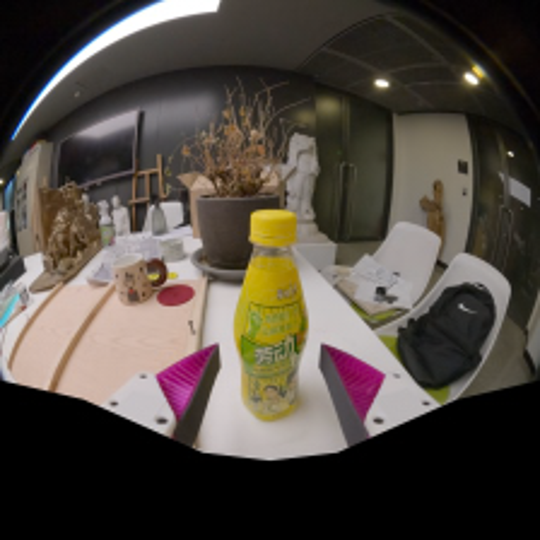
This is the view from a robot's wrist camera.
The distance from the camera to point (331, 167) is 9.3 feet.
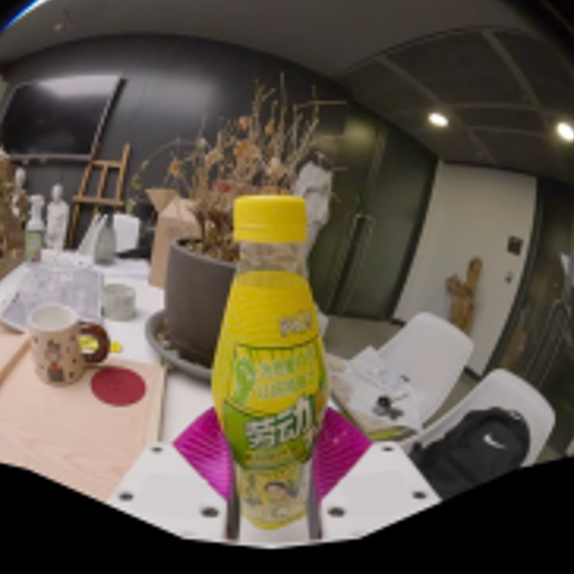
The distance from the camera to point (143, 149) is 6.5 feet.
